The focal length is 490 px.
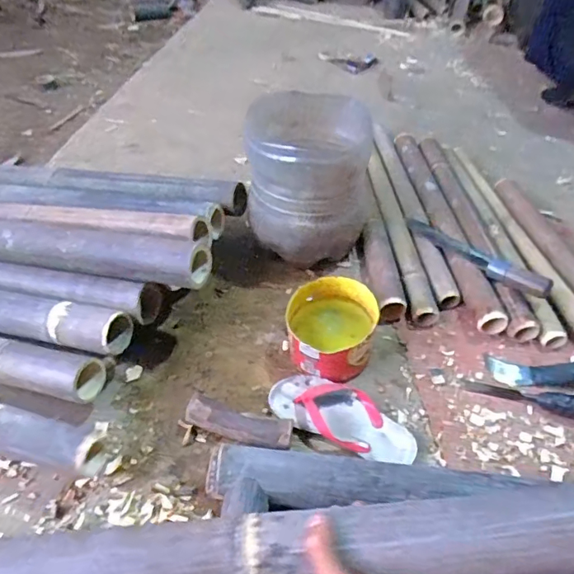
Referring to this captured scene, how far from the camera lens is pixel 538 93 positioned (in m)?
1.380

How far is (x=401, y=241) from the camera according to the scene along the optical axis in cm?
97.1

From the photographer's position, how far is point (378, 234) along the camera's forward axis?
3.218 feet

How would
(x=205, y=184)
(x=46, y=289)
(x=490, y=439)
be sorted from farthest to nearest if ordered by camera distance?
(x=205, y=184)
(x=46, y=289)
(x=490, y=439)

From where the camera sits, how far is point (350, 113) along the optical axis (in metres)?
0.944

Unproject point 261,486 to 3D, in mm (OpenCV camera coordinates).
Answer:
(-33, 259, 641)

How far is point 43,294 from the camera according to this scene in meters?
0.830

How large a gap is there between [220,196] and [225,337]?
0.903 feet

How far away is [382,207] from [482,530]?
29.97 inches

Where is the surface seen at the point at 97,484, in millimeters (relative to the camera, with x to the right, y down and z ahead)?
(-266, 278, 693)

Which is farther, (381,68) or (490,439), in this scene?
(381,68)

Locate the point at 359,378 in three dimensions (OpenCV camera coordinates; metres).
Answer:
(0.122, 0.152, 0.824)

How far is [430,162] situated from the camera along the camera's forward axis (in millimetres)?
1157

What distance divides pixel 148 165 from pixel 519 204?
36.28 inches

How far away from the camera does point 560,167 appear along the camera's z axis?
115.3 centimetres

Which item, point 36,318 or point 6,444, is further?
point 36,318

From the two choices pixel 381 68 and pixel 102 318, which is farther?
pixel 381 68

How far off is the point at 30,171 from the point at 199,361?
0.641 meters

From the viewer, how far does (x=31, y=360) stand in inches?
28.78

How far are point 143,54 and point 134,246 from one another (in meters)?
1.797

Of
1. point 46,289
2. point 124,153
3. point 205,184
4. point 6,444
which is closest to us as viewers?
point 6,444

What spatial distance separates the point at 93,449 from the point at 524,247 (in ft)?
2.715

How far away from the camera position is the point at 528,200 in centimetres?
106.9
